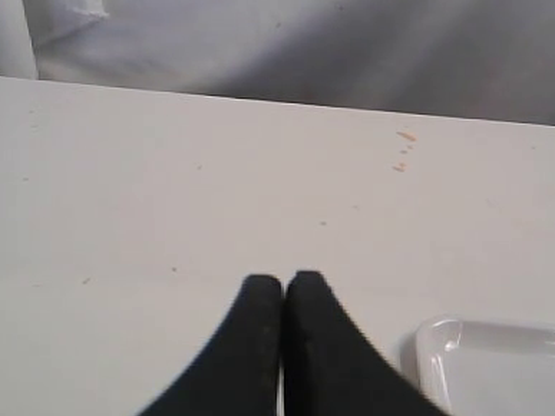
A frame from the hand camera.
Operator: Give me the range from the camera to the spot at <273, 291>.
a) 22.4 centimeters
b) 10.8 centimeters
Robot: b) 10.8 centimeters
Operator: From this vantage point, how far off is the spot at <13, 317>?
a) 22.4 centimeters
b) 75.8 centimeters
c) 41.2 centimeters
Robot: c) 41.2 centimeters
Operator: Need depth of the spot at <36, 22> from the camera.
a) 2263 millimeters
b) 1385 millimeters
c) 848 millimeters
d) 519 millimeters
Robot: c) 848 millimeters
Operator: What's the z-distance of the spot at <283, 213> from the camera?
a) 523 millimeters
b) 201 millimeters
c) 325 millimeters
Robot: a) 523 millimeters
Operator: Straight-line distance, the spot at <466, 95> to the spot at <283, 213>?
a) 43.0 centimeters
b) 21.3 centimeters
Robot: a) 43.0 centimeters
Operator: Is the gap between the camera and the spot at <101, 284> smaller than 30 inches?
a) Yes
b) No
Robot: a) Yes
